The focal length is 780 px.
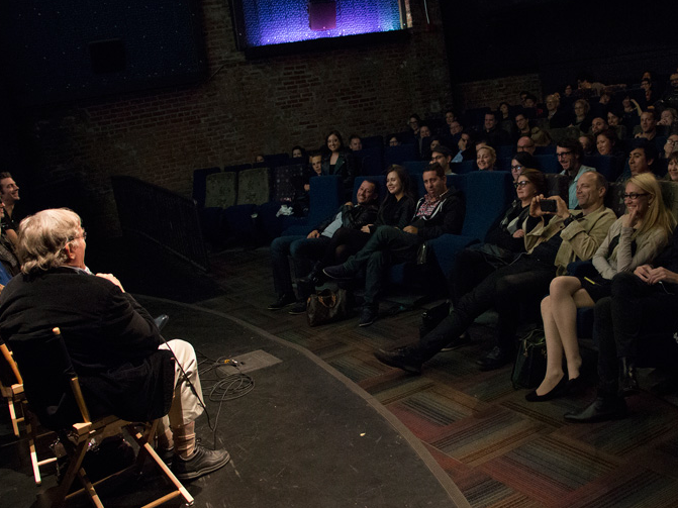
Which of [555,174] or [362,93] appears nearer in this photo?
[555,174]

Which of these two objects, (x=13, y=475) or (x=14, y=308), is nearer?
(x=14, y=308)

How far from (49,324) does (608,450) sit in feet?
7.09

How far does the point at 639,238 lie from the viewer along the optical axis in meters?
3.67

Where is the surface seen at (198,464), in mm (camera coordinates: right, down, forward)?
(-586, 879, 3293)

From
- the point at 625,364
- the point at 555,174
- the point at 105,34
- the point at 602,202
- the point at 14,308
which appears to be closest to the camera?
the point at 14,308

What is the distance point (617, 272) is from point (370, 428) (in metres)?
1.37

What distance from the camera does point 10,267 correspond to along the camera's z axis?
4.76 m

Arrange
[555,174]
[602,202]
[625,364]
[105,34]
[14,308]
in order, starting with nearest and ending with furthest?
[14,308] → [625,364] → [602,202] → [555,174] → [105,34]

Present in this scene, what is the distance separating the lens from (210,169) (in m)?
10.1

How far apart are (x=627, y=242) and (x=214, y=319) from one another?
3190 mm

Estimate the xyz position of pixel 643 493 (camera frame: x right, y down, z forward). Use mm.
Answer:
(1086, 855, 2719)

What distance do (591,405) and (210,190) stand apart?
679cm

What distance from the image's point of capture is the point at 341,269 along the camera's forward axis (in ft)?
18.0

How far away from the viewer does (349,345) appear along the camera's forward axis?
16.0 ft

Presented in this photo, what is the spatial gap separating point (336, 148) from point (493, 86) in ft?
16.1

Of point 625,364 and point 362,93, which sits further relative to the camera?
point 362,93

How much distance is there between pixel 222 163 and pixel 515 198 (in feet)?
22.9

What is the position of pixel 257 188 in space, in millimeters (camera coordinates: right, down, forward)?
(-921, -741, 8961)

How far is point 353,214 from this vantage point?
585cm

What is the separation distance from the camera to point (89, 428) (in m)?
2.86

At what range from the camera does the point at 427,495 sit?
2872 mm

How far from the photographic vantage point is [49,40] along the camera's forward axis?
10.2 m
